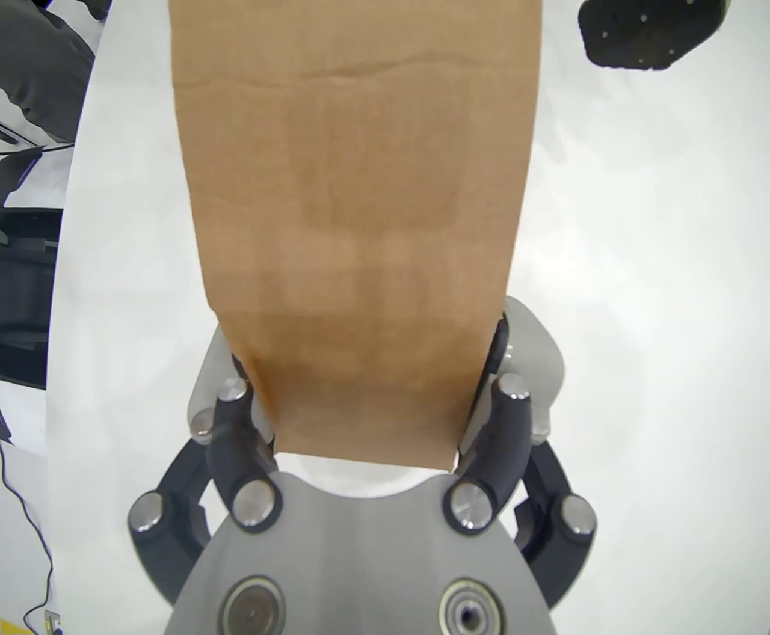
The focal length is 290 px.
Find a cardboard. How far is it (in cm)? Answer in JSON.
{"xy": [357, 142], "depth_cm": 6.5}
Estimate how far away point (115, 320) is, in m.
0.211
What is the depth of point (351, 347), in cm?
8.6
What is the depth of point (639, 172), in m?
0.175
